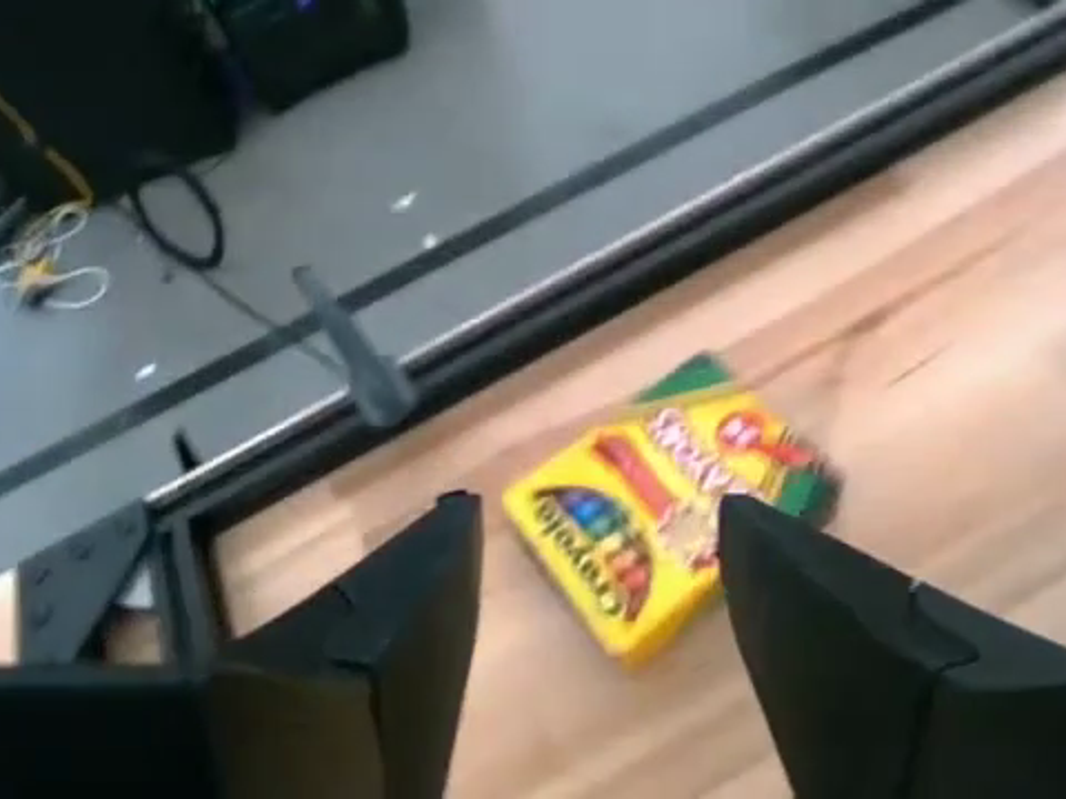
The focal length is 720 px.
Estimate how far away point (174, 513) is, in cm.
30.3
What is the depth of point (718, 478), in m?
0.251
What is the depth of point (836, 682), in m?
0.073
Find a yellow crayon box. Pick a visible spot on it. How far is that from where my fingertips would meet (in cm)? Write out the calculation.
Where the fingertips would meet: pixel (605, 531), depth ≈ 11.0 cm
Yellow crayon box: pixel (609, 509), depth ≈ 25.5 cm
Forward = object depth − fingertip depth = 25.5 − 11.0 = 14.5 cm
Right of the fingertips ≈ 1.5 cm
Down from the fingertips ≈ 1.8 cm
Straight-line distance = √(forward² + right² + down²) = √(14.5² + 1.5² + 1.8²) = 14.7 cm
